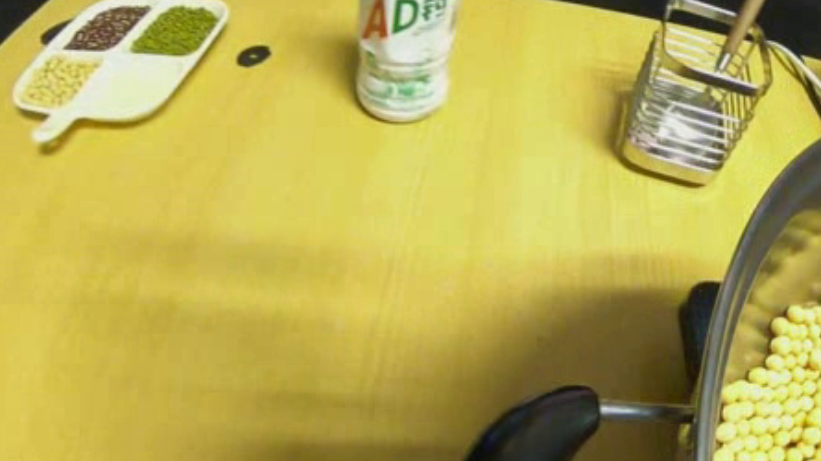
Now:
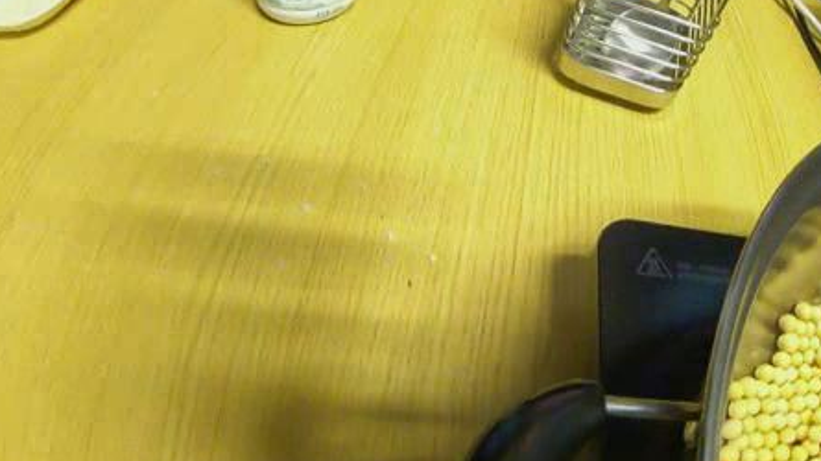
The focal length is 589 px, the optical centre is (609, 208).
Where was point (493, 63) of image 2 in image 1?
[569, 152]
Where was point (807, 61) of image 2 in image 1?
[815, 120]
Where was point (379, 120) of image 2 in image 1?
[489, 207]
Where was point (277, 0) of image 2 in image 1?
[384, 103]
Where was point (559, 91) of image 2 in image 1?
[626, 174]
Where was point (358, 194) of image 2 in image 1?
[487, 270]
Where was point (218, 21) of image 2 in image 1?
[326, 118]
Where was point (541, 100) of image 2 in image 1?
[613, 183]
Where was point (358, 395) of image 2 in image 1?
hidden
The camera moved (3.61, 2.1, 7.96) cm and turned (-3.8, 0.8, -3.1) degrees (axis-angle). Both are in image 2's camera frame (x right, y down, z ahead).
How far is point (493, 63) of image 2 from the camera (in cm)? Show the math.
Match in image 1: (569, 152)
Lens distortion: too large to triangulate
Depth by eye ≈ 32.4 cm
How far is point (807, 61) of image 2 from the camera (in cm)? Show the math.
Match in image 1: (815, 120)
Lens distortion: too large to triangulate
Depth by eye ≈ 43.9 cm
